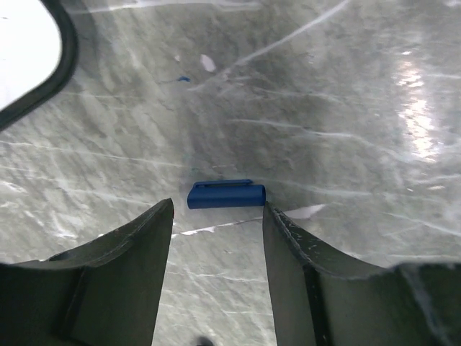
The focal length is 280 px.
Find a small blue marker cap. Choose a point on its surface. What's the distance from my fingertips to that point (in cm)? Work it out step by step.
Where the fingertips would meet: pixel (218, 208), depth ≈ 14.9 cm
Small blue marker cap: pixel (221, 194), depth ≈ 14.8 cm
Ahead = object depth − fingertip depth = 14.8 − 14.9 = -0.1 cm
Right of the fingertips ≈ 0.2 cm
Down from the fingertips ≈ -0.8 cm
Total distance = √(ahead² + right² + down²) = √((-0.1)² + 0.2² + (-0.8)²) = 0.8 cm
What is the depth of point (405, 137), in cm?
12.0
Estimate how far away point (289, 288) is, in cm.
8.3
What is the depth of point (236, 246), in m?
0.169
